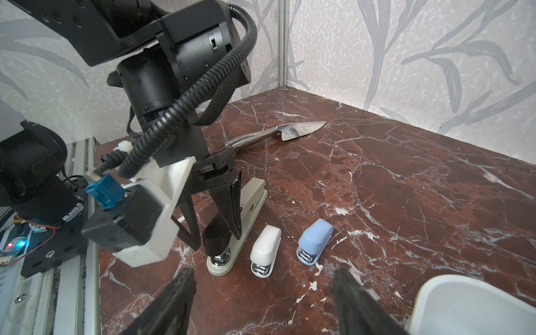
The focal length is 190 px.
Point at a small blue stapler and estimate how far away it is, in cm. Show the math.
Position in the image: (315, 237)
Opposite edges: (302, 235), (324, 247)
Size in the image = sqrt((324 - 302)^2 + (247 - 235)^2) = 25 px
Real size: about 3.3 cm
Depth = focal length * real size / size in the image = 190 * 3.3 / 25 = 25.1 cm
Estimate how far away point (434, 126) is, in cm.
49.3
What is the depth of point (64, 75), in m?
0.48
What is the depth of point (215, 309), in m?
0.22
